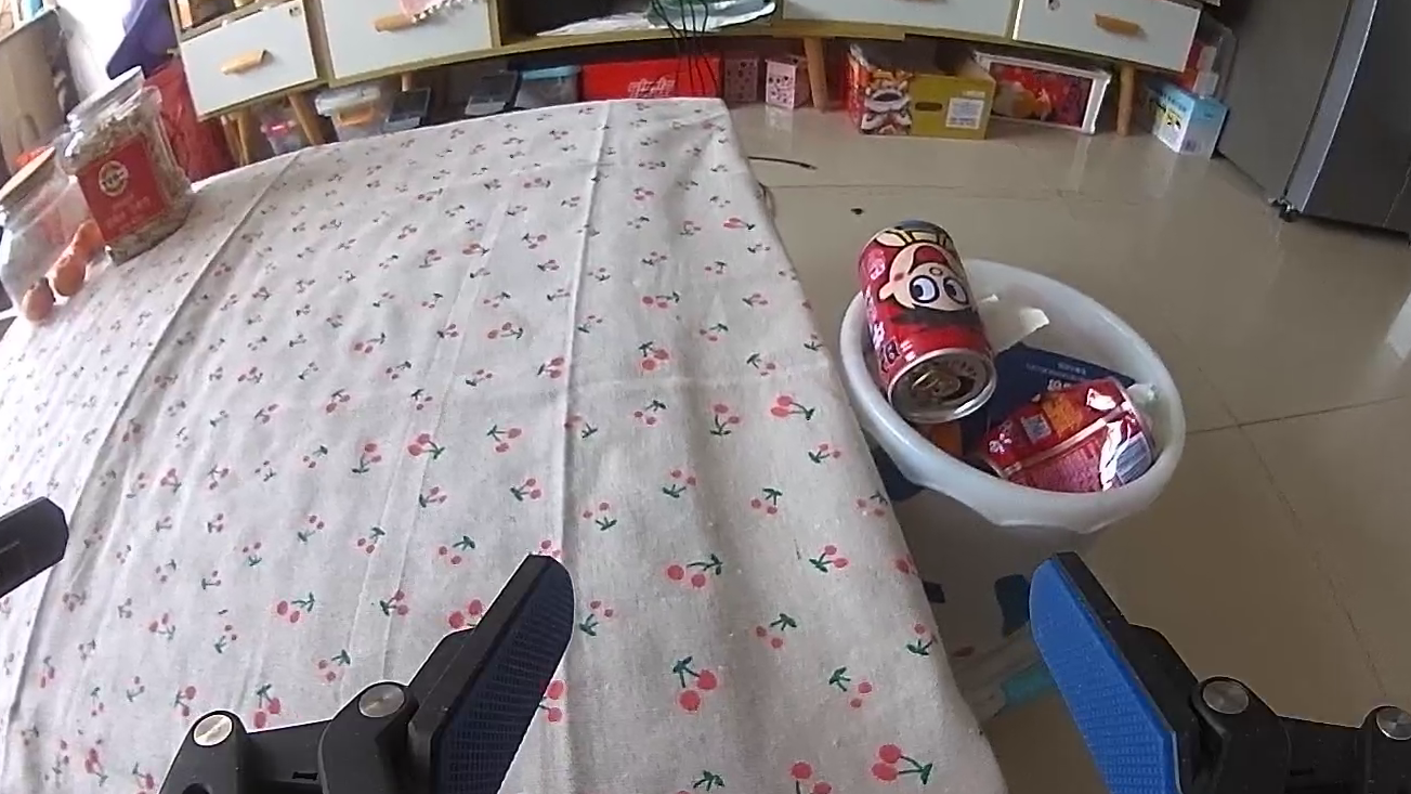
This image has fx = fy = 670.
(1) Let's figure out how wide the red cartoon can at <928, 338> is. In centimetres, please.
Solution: 4.7
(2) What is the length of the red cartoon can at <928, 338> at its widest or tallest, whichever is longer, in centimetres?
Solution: 9.5
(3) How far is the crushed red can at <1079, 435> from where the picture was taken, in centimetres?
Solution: 30.2
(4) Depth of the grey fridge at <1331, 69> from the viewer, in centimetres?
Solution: 98.3
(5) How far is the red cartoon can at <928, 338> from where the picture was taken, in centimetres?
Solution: 27.0
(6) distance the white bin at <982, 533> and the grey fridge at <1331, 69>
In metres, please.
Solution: 1.473
